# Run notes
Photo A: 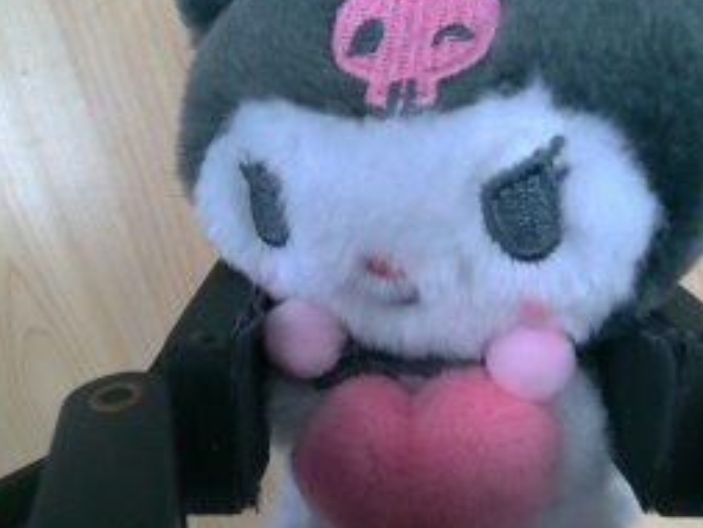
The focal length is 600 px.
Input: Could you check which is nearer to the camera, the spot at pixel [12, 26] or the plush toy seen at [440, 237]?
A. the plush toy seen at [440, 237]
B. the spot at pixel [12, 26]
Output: A
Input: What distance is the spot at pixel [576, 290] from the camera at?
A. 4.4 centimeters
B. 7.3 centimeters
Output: B
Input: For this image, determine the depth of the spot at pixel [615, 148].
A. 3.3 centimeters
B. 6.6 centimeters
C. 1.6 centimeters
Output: B
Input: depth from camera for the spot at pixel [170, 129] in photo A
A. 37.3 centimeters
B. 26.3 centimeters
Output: B
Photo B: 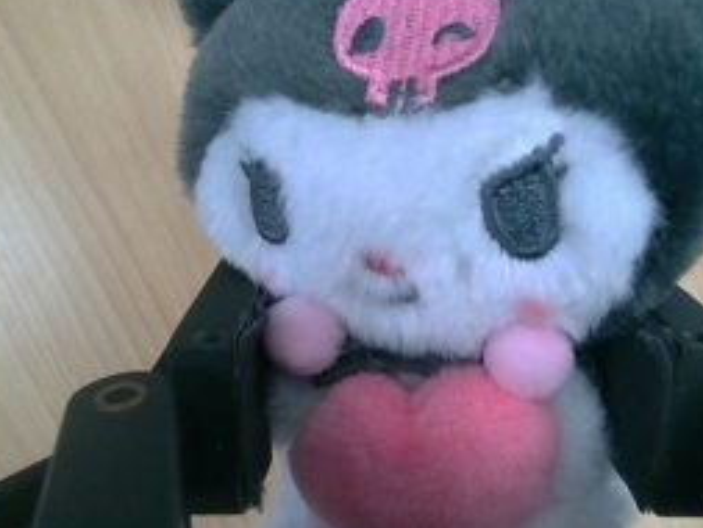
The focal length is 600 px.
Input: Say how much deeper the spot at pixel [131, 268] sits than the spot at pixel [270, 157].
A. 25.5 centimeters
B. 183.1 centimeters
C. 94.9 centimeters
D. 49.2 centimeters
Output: A
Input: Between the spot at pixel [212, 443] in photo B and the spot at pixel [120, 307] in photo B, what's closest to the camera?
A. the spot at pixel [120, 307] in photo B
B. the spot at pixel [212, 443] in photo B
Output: B
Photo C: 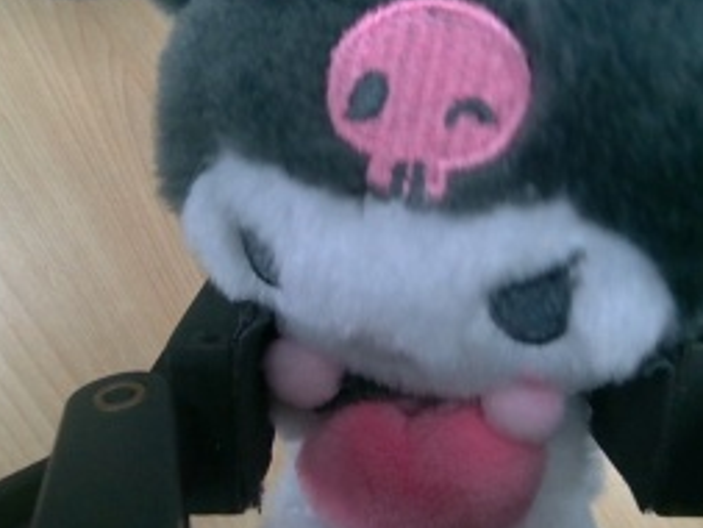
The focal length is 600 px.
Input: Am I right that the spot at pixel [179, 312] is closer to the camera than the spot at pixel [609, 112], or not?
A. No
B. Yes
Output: A
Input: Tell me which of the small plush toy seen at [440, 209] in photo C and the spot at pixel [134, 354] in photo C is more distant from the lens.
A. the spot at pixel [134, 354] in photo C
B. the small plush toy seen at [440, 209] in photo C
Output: A
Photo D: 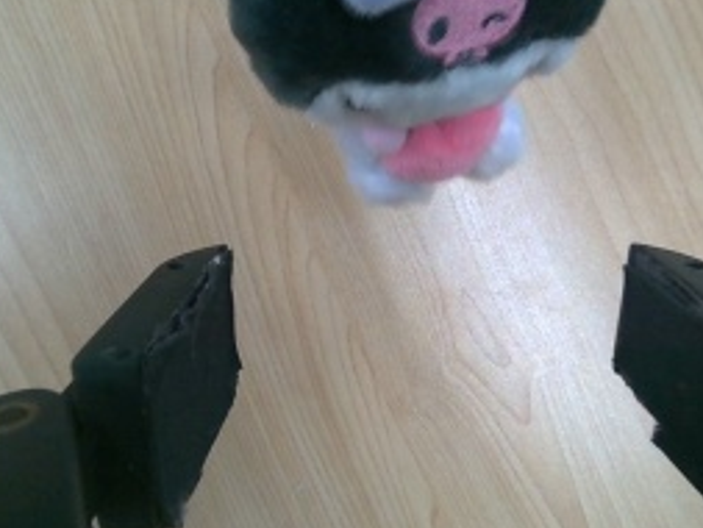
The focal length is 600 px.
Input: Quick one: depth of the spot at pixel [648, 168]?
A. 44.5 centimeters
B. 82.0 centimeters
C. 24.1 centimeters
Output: C
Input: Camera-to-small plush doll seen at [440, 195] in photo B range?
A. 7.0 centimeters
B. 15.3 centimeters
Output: A
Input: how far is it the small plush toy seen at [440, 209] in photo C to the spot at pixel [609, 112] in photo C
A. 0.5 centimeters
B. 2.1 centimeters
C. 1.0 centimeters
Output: B
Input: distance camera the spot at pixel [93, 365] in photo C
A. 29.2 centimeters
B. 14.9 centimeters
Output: A
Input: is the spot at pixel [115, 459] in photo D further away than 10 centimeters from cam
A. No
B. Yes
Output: A
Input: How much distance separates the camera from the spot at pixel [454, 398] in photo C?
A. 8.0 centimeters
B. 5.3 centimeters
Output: A
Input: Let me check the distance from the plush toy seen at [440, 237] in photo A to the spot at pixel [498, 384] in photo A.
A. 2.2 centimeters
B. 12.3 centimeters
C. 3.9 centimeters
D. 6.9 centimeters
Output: A
